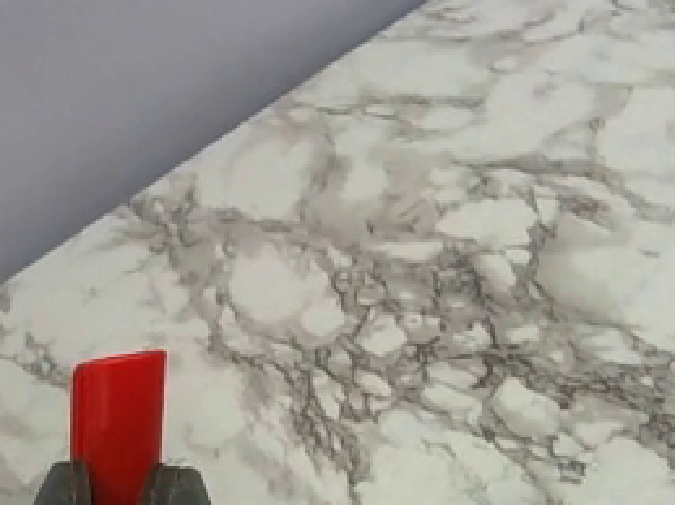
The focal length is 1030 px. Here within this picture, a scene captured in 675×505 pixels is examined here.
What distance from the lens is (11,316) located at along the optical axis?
65.5cm

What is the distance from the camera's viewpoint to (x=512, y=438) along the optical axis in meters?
0.438

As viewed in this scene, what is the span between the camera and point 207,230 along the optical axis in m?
0.663

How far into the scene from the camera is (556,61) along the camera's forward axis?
68.9 centimetres

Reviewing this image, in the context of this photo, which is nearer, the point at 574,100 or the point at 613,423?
the point at 613,423

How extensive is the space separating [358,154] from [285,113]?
10.8cm

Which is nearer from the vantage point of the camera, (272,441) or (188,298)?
(272,441)

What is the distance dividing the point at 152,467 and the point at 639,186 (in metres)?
0.457

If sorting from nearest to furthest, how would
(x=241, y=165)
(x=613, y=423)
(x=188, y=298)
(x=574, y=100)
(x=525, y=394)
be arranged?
(x=613, y=423)
(x=525, y=394)
(x=188, y=298)
(x=574, y=100)
(x=241, y=165)

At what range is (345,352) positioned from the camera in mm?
517

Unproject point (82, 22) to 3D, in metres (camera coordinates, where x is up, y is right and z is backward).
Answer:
(0.159, -0.176, -0.709)

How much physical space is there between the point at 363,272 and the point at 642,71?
0.212m

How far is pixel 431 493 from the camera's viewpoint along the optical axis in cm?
42.6

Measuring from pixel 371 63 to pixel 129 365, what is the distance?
659 mm

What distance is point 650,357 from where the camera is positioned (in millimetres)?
453

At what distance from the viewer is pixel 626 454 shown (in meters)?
0.414

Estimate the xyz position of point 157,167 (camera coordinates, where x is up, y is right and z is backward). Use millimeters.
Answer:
(64, -136, -777)

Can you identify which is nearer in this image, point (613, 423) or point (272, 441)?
point (613, 423)

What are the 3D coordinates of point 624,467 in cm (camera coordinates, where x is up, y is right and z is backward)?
(-8.3, 10.9, -40.8)

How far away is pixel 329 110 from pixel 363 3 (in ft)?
0.446

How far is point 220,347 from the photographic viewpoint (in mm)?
554

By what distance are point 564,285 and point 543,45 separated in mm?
253

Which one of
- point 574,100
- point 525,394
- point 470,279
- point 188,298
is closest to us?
point 525,394
